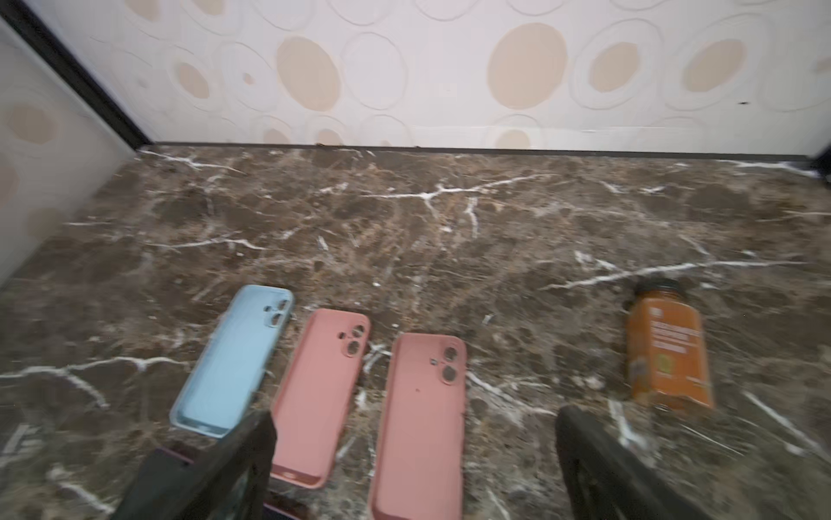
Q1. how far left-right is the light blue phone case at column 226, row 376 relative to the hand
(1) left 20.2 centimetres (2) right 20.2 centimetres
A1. (1) left 20.2 centimetres

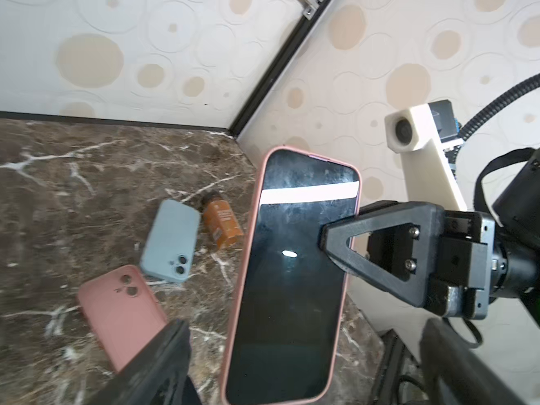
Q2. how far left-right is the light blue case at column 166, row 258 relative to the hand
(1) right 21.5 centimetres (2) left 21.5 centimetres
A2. (2) left 21.5 centimetres

